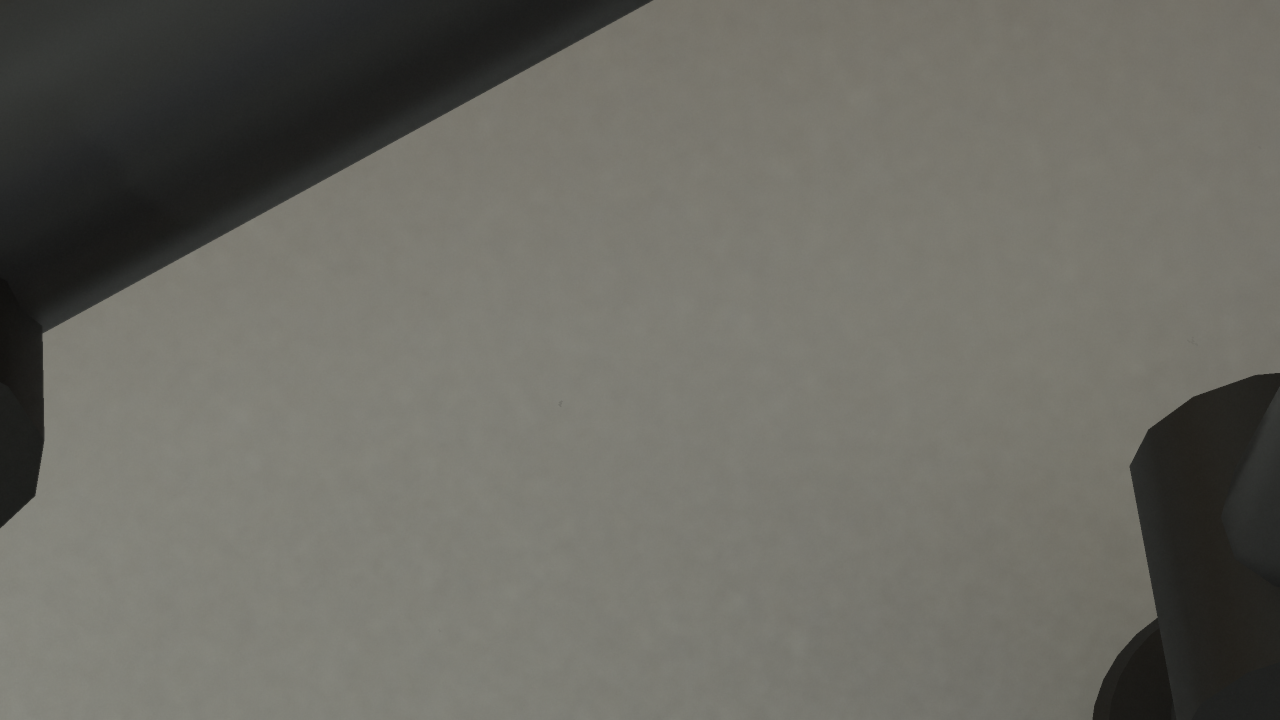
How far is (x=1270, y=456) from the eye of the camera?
96.4 centimetres

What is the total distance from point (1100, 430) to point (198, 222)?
52.6cm

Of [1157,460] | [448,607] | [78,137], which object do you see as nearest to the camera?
[78,137]

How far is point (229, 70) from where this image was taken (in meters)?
0.657

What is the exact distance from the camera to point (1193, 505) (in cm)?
100.0

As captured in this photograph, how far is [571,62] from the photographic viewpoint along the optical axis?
1.238 meters

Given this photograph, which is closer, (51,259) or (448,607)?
(51,259)

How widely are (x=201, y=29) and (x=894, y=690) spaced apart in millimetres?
498

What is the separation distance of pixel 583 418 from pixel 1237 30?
221mm

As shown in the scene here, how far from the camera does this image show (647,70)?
4.053 ft

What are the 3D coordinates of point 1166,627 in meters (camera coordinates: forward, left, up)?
(1.002, -0.119, -0.060)

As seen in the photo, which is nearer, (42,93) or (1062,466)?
(42,93)

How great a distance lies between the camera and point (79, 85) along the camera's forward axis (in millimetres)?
658

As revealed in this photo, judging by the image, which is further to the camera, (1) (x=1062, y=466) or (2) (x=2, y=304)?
(1) (x=1062, y=466)

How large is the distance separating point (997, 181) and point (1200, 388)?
86mm

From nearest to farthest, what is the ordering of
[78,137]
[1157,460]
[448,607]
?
[78,137] → [1157,460] → [448,607]

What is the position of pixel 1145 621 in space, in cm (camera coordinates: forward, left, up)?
(112.8, -12.8, -6.6)

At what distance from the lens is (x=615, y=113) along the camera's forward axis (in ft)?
4.025

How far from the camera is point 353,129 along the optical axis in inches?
26.26

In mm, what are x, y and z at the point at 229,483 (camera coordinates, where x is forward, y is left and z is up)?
(1161, 107, -32)

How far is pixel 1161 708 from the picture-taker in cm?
107.3

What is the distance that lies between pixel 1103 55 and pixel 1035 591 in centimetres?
17.7

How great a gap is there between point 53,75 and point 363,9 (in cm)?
4.7
